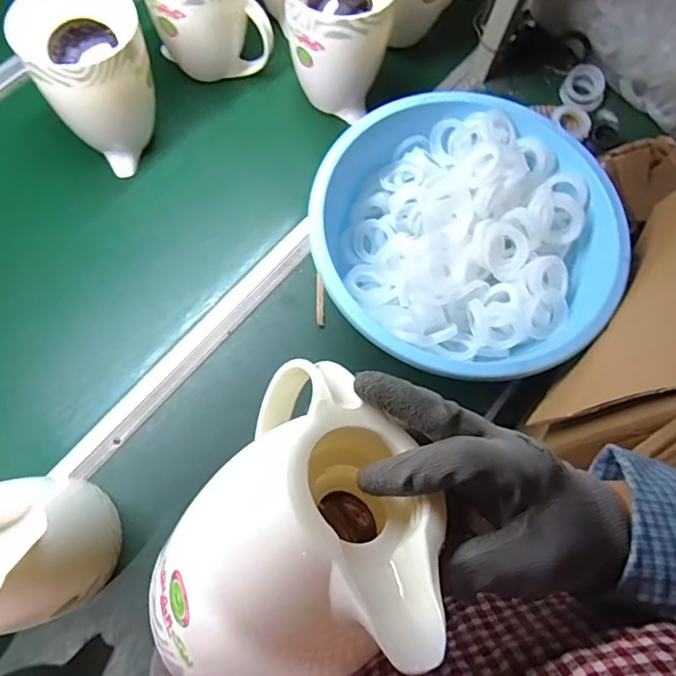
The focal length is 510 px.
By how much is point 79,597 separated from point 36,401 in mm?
343

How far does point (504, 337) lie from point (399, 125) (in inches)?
12.95

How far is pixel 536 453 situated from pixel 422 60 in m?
0.92

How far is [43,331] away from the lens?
760mm

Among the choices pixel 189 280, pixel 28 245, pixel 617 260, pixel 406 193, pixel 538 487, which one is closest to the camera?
pixel 538 487

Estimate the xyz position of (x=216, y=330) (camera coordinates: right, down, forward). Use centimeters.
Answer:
(-16.7, -1.0, 68.8)

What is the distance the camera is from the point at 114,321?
2.645 ft

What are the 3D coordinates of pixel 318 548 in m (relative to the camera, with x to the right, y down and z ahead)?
(-0.009, 0.091, 0.219)

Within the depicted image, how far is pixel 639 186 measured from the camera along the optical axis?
0.78 m

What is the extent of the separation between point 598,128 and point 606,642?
0.80 meters

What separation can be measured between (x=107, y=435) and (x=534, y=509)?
0.54 metres

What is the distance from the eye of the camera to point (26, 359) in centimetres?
74.6

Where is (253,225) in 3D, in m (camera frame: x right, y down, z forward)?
(-0.146, -0.193, 0.866)

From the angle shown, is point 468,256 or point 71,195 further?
point 71,195

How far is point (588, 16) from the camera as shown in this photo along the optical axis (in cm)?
80.6

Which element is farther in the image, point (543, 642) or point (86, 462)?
point (86, 462)

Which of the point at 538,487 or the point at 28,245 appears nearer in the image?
the point at 538,487

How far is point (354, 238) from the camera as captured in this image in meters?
0.70

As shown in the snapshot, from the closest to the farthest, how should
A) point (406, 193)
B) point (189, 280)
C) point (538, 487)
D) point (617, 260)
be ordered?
point (538, 487)
point (617, 260)
point (406, 193)
point (189, 280)

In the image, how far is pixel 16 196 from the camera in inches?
28.80

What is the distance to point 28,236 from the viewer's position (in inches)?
29.26

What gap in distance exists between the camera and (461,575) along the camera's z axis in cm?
24.7

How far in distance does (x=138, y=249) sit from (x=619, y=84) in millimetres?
836
